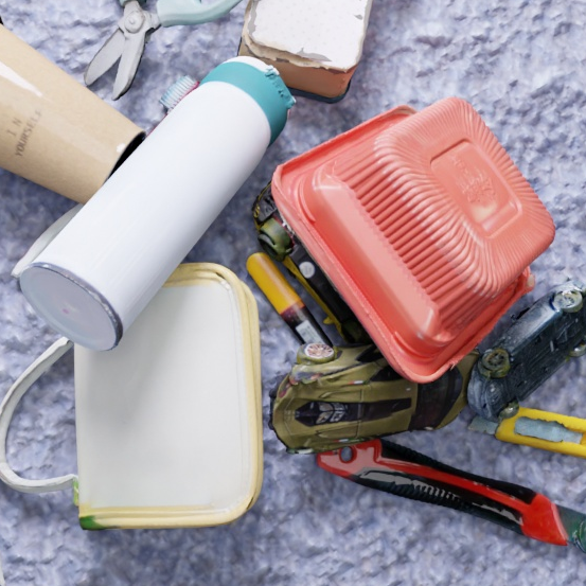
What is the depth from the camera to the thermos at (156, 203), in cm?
60.7
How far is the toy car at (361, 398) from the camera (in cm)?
63.9
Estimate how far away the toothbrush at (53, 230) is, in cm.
66.2
